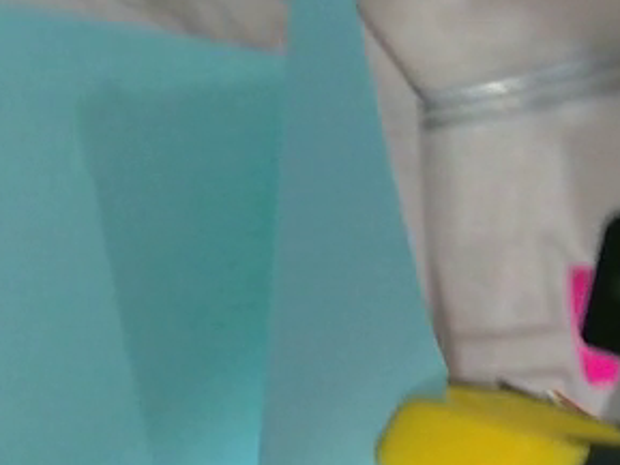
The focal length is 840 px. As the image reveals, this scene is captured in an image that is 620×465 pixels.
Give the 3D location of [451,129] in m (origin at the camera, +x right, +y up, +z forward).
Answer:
(0.144, 0.105, 0.889)

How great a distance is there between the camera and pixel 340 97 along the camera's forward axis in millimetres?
148

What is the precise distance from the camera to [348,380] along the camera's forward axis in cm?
16.8

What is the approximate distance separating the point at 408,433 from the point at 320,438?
0.068 feet

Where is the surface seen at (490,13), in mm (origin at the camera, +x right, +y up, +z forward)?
(151, 184, 740)

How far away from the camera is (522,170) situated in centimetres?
85.1

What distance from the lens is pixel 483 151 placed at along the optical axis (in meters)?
0.87

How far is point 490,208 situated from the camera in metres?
0.85

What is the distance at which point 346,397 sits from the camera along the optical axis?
0.554ft

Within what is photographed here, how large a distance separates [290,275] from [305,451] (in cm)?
3.8

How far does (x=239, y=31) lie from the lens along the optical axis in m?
0.49

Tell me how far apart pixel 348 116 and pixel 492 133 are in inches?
29.53

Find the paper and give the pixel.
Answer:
[181,425]

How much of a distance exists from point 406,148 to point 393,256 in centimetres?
63.1

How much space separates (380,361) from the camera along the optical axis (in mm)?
172
